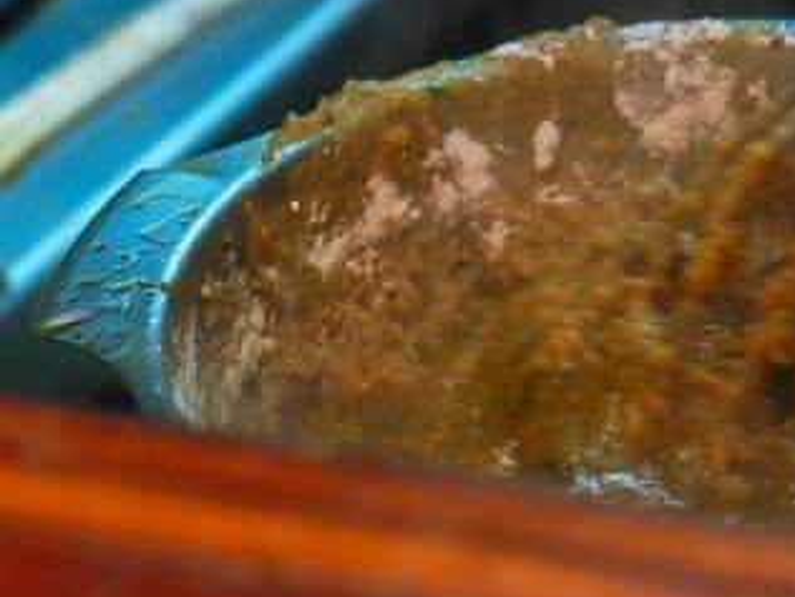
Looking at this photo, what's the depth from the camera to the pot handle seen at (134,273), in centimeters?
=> Maybe 91.6 centimeters.
